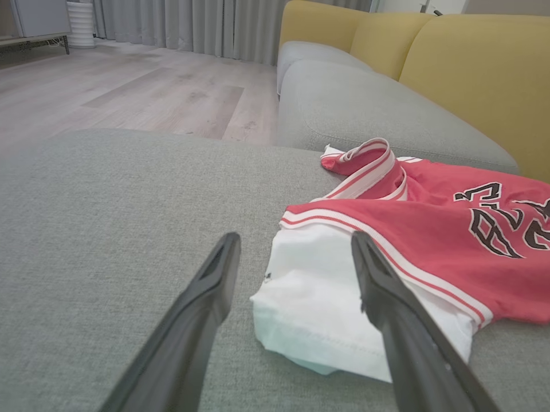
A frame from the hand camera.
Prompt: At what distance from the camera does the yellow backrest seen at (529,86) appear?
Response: Somewhere near 69 cm.

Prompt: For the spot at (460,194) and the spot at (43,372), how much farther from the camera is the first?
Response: Depth difference is 17 cm.

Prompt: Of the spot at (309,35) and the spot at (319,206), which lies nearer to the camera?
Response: The spot at (319,206), it seems.

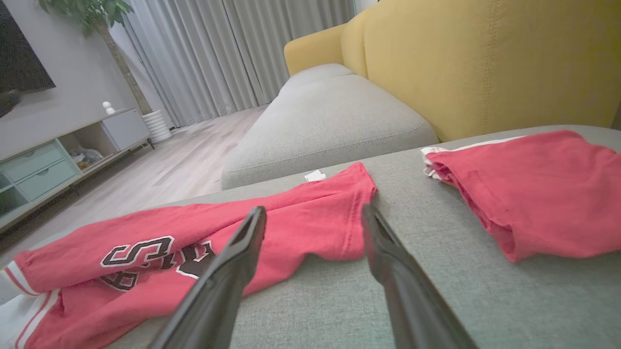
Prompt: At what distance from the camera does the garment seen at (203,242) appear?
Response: Somewhere near 23 cm.

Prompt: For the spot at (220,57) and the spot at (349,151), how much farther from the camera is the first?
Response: Depth difference is 268 cm.

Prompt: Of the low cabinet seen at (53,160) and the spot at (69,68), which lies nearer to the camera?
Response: The low cabinet seen at (53,160), it seems.

